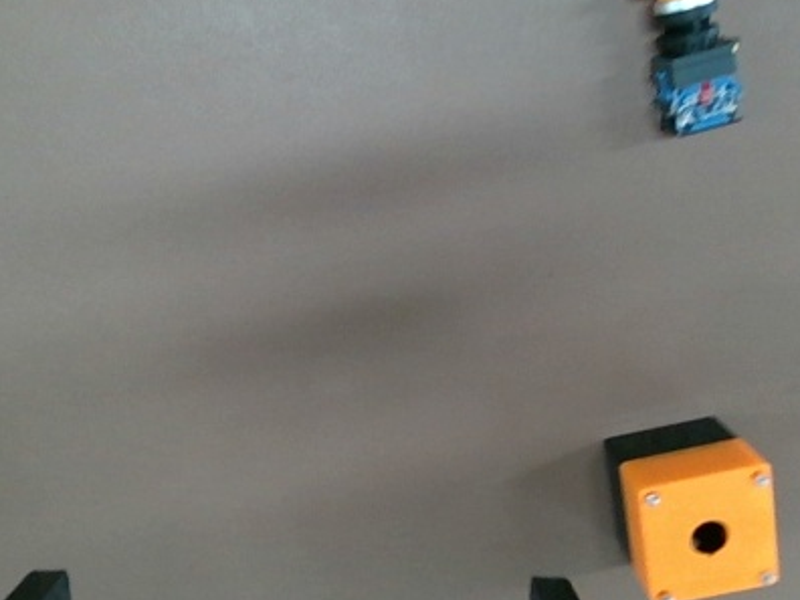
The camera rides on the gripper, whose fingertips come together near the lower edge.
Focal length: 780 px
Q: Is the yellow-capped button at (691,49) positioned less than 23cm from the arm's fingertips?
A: No
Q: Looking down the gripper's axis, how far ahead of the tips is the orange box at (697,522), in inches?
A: Approx. 10.0in
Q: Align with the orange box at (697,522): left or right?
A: Right
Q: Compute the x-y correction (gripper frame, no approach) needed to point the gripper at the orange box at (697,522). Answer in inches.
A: Right 7.9in and down 3.4in
